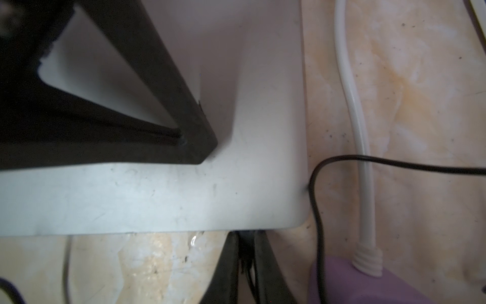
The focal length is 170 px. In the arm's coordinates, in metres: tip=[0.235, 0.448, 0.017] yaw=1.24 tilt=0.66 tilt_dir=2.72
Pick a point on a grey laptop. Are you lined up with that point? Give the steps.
Grey laptop: pixel (157, 197)
Going straight down, the gripper lands at: (245, 246)
Offset right in the picture: about -0.048 m
Offset up in the picture: about 0.026 m
Picture right, in the arm's axes = (cos(yaw), sin(yaw)) = (cos(1.24), sin(1.24)) = (0.325, 0.946)
Picture up, in the arm's axes = (-sin(yaw), cos(yaw)) = (-0.946, 0.325)
Move = offset right * picture right + offset up * picture up = -0.048 * (0.325, 0.946) + 0.026 * (-0.946, 0.325) = (-0.040, -0.037) m
New position = tip + move = (0.235, 0.448) + (-0.040, -0.037) = (0.195, 0.411) m
Length of the move = sqrt((-0.040)^2 + (-0.037)^2) = 0.054 m
Lined up (within 0.02 m)? 0.054 >= 0.02, so no
